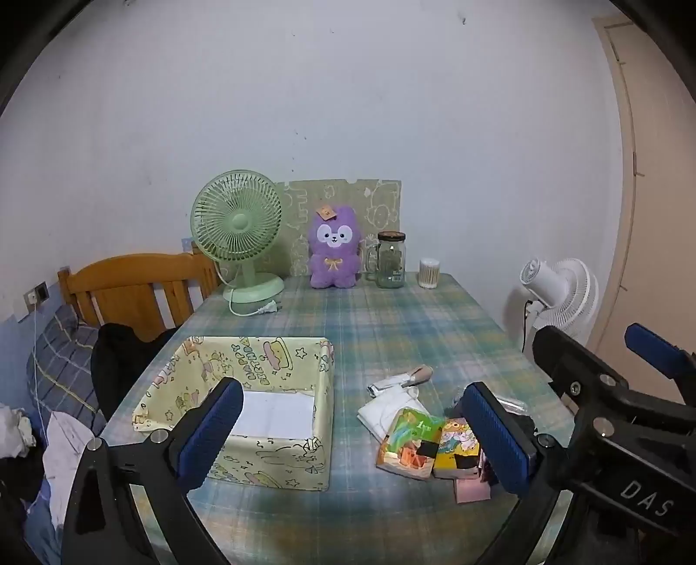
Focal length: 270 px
The longest visible dimension of the purple plush is 183 millimeters.
The image puts the green fan at a depth of 511 millimeters.
Edge to edge, the purple plush spans 130 millimeters.
